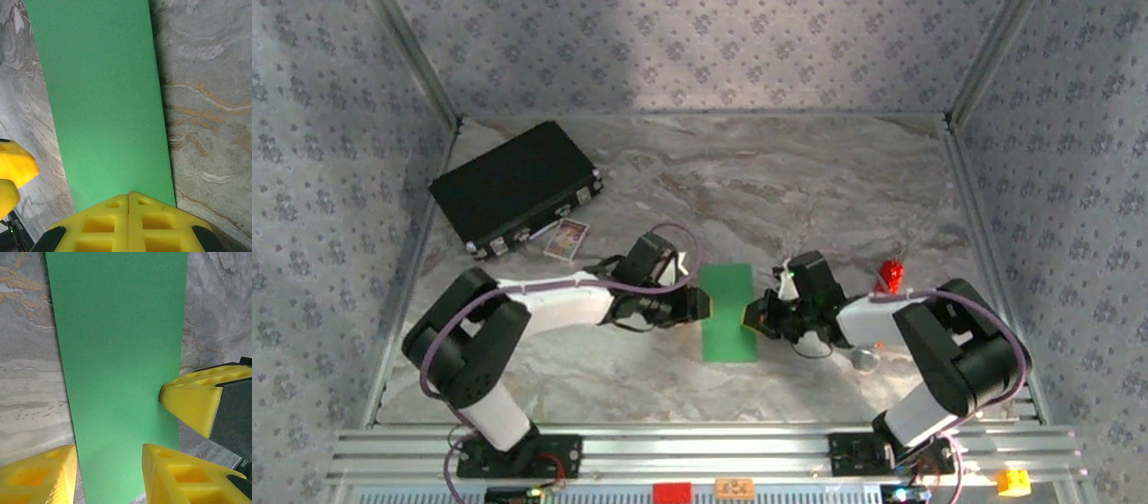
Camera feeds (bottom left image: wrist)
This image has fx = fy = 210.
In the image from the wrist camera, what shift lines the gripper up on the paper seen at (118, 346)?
0.6 centimetres to the right, 3.7 centimetres up
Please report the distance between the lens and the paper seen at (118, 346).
12.0 centimetres
